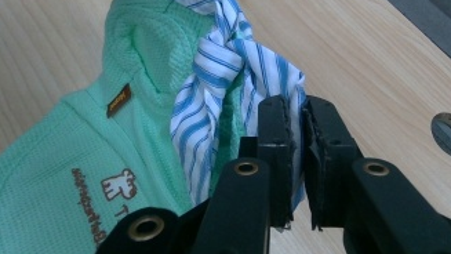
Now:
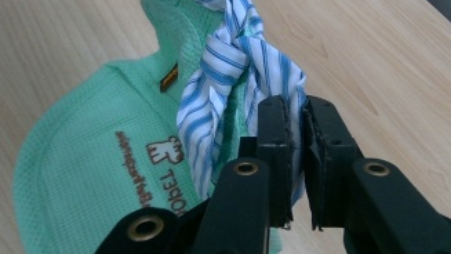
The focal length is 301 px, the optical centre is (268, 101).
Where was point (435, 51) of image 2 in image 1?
[407, 68]
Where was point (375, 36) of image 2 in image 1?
[346, 56]
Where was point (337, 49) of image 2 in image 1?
[305, 73]
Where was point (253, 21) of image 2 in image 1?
moved
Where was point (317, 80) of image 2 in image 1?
hidden
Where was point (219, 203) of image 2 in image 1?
on the gripper
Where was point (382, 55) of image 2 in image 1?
[352, 77]
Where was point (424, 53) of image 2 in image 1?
[396, 70]
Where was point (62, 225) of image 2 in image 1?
out of view
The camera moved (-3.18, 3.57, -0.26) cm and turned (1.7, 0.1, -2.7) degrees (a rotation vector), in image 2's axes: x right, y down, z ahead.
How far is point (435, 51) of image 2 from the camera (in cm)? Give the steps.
In image 1: (407, 68)
Lens distortion: small
Corrected for the turn = (407, 68) rotated by (-1.7, -0.1, 2.7) degrees = (407, 84)
Shift in y = 84 - 51 = 33 px
Pixels from centre = 84 - 101 = -17 px
Depth = (focal length * move down - pixels from centre * move ahead) / shift = (301 * 3.57 - (-17) * (-0.26)) / 33 = (1074.57 - 4.42) / 33 = 1070.15 / 33 = 32.4 cm
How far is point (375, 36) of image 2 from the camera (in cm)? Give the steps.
In image 1: (346, 56)
Lens distortion: small
Corrected for the turn = (346, 56) rotated by (-1.7, -0.1, 2.7) degrees = (347, 69)
Shift in y = 69 - 36 = 33 px
Pixels from centre = 69 - 101 = -32 px
Depth = (focal length * move down - pixels from centre * move ahead) / shift = (301 * 3.57 - (-32) * (-0.26)) / 33 = (1074.57 - 8.32) / 33 = 1066.25 / 33 = 32.3 cm
